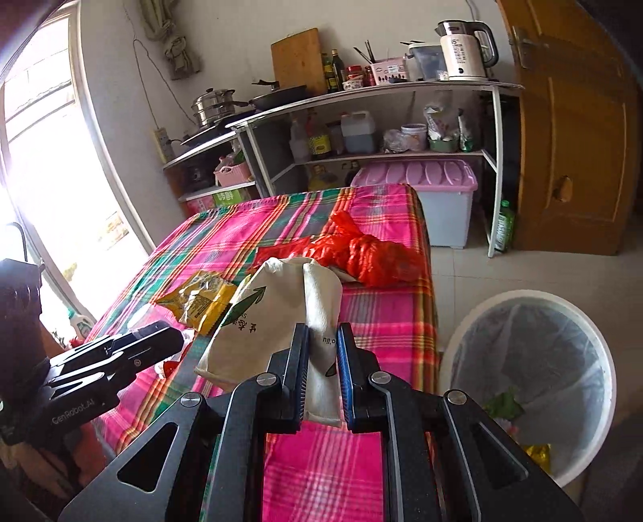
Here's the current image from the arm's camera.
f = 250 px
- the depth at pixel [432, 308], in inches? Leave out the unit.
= 8.8
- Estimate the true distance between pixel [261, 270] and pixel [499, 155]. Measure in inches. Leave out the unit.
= 35.8
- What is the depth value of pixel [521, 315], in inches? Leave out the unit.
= 9.3
